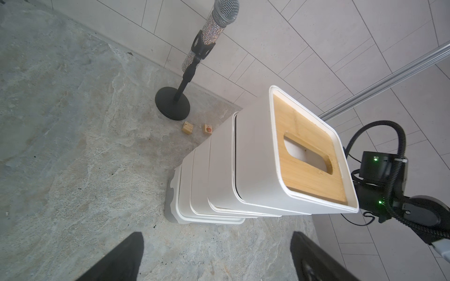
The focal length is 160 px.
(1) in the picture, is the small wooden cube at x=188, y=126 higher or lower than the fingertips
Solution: The small wooden cube at x=188, y=126 is higher in the picture.
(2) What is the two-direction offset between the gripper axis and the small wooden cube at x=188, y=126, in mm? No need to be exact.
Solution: The gripper should go 94 millimetres left and 78 millimetres down.
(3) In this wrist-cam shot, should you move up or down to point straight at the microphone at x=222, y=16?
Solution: Camera frame says up.
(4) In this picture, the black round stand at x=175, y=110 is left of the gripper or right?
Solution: I'd say left.
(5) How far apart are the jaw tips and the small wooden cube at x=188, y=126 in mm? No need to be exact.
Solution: roughly 421 millimetres
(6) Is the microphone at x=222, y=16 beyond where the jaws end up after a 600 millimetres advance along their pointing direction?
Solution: no
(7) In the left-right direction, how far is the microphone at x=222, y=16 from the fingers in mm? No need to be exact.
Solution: Should be 9 millimetres right.
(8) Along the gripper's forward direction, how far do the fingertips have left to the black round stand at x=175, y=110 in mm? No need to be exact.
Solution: I'd say 423 millimetres.
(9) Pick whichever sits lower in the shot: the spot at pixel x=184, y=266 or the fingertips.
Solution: In the shot, the spot at pixel x=184, y=266 appears lower than the fingertips.
